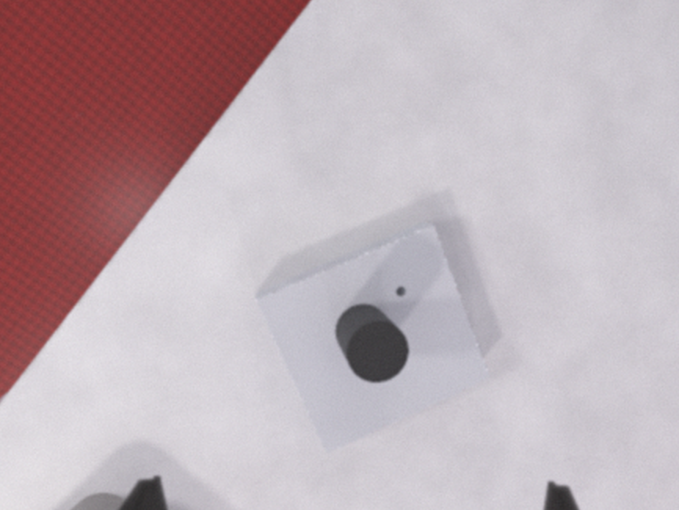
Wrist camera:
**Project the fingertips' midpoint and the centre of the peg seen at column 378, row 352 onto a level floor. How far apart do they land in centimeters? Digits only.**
5.0

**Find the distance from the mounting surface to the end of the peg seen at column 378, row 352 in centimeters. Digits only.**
5.2

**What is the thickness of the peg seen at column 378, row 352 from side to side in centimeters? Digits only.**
3.4

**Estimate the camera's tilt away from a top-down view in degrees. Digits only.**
9

